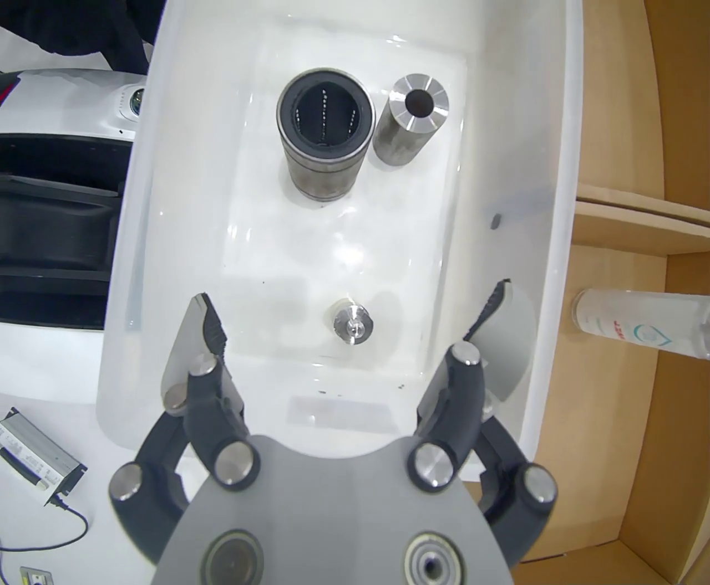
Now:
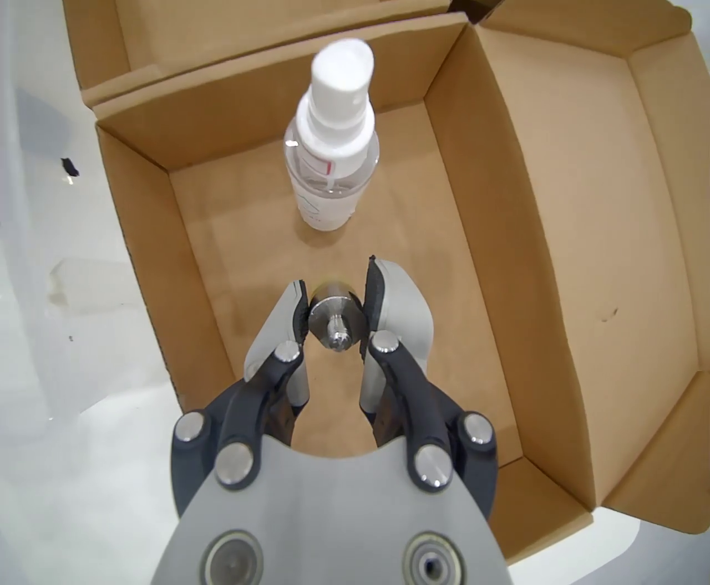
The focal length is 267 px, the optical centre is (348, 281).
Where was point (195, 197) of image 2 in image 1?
hidden
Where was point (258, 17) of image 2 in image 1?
[592, 137]
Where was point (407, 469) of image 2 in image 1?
on the gripper
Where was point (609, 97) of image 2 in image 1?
out of view
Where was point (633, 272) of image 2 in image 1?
out of view
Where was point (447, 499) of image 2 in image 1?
on the gripper
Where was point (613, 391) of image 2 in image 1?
out of view
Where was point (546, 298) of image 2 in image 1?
out of view
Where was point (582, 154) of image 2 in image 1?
out of view
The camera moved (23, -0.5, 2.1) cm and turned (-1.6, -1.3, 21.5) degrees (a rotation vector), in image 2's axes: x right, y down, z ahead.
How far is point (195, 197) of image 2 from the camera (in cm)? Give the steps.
In image 1: hidden, so can't triangulate
Depth ≈ 18.9 cm
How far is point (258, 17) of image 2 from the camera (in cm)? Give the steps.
In image 1: (592, 137)
Lens distortion: too large to triangulate
Depth ≈ 19.0 cm
